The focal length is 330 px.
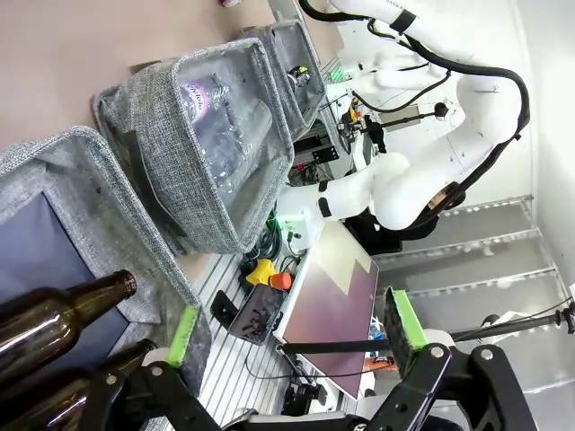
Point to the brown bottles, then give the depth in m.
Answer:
(53, 322), 0.192 m

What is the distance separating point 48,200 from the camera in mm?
230

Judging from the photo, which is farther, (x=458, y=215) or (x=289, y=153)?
(x=458, y=215)

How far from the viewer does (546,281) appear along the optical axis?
2519mm

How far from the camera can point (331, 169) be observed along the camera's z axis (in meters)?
2.084

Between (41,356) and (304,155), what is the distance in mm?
1974

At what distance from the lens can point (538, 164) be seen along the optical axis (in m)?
2.927

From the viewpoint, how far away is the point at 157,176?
29.9cm

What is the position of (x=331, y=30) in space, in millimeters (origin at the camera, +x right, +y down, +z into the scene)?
(326, -1400, 2105)

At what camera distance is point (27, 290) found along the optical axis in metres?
0.201

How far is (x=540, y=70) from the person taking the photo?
7.512 feet

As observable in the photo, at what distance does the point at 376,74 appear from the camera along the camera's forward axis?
1661mm

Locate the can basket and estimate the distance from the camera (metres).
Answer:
(293,40), 0.768 metres

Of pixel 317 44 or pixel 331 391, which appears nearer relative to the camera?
pixel 331 391

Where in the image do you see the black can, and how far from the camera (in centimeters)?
(298, 74), 76.8 centimeters

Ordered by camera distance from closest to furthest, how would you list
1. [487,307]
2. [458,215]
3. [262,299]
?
1. [262,299]
2. [487,307]
3. [458,215]

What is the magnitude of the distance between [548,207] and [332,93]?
293.0 cm

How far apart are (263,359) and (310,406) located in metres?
0.174

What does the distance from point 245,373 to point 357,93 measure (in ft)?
5.527

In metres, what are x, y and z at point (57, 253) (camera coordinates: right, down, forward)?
(-0.201, 0.029, 0.235)
